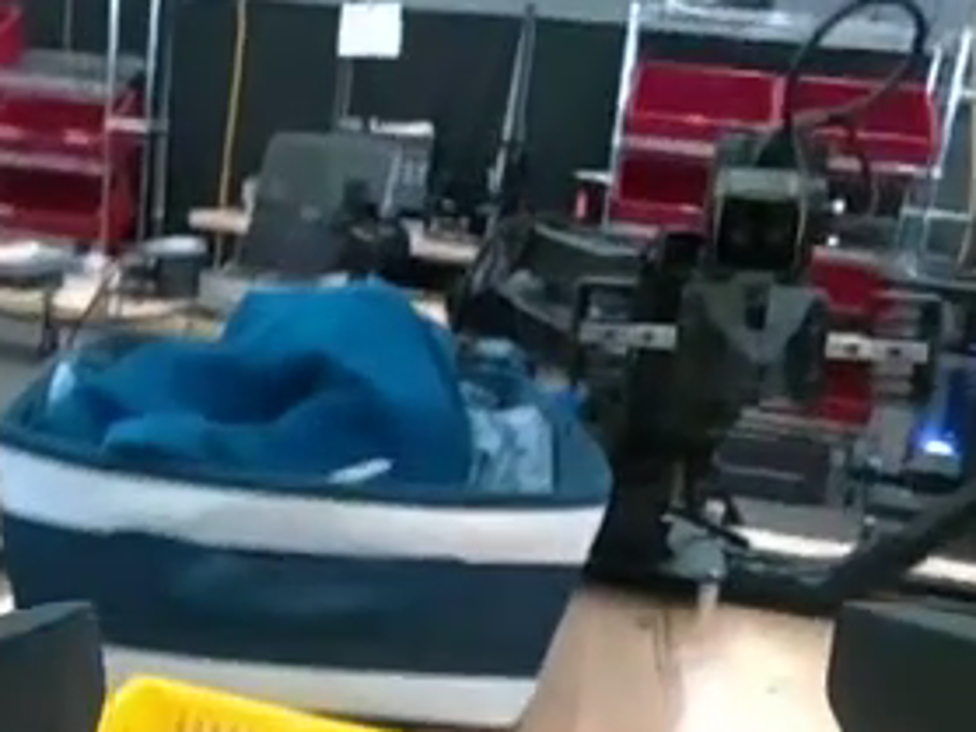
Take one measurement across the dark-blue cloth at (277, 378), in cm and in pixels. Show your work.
Real size ≈ 20.2 cm
Edges: (71, 367), (459, 388)
Size in the image = √((459 - 71)² + (388 - 367)²) = 389 px
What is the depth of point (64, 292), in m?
2.149
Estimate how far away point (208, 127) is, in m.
4.905
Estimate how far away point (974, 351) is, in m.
3.532
